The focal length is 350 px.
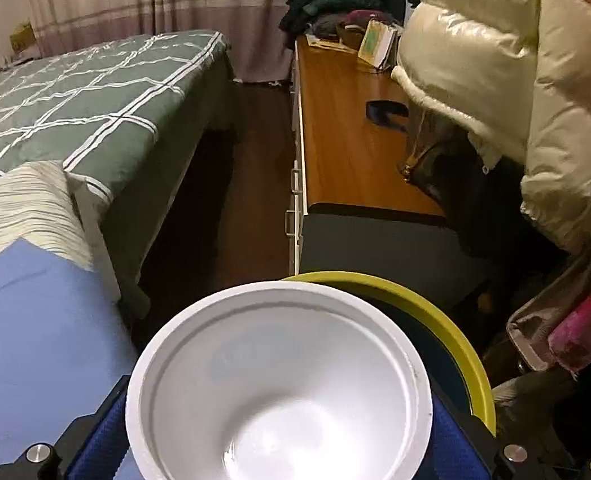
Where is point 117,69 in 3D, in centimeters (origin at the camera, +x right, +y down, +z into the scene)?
(-70.1, -72.6, 116.3)

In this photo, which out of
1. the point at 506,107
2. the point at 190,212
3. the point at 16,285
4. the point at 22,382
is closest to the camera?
the point at 22,382

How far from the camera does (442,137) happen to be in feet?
1.82

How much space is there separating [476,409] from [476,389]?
16 mm

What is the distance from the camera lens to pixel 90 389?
15.3cm

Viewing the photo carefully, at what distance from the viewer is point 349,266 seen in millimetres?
650

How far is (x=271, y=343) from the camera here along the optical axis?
0.12m

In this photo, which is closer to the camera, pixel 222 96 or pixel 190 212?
pixel 190 212

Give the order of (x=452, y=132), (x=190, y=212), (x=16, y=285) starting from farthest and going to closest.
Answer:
(x=190, y=212) → (x=452, y=132) → (x=16, y=285)

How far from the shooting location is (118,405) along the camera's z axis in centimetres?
8.4

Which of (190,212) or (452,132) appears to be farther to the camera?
(190,212)

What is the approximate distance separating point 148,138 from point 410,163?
0.61 metres

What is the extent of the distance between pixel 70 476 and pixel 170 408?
0.142 feet

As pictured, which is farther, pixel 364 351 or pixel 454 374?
pixel 454 374

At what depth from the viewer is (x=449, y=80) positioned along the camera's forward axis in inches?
11.19

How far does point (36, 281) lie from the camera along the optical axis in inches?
7.72

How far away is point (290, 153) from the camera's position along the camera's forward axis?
77.90 inches

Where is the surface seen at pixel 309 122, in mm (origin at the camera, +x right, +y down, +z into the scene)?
(35, -289, 815)

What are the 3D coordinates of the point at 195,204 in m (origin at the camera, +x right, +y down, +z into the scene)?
(-0.471, -0.177, 1.607)

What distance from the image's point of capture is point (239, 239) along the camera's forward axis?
4.774ft

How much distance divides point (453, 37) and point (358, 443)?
32.8cm

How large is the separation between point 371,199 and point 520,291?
29.4cm

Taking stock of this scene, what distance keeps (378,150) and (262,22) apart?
7.053 feet
